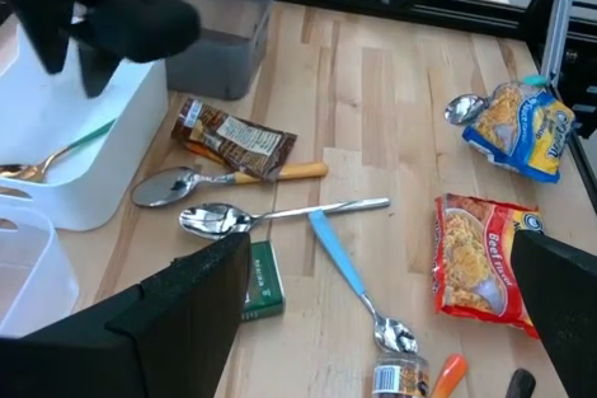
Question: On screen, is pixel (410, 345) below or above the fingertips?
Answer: below

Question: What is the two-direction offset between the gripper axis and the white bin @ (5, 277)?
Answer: left: 28.5 cm / down: 13.4 cm

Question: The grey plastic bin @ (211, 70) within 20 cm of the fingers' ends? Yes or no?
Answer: no

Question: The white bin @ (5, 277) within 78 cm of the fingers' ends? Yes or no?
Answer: yes

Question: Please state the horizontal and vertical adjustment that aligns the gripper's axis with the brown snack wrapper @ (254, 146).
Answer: left: 10.9 cm / down: 6.6 cm

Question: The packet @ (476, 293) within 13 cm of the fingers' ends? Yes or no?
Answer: no

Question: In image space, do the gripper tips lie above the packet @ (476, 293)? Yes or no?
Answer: yes

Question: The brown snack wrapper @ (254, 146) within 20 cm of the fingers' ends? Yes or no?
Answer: no

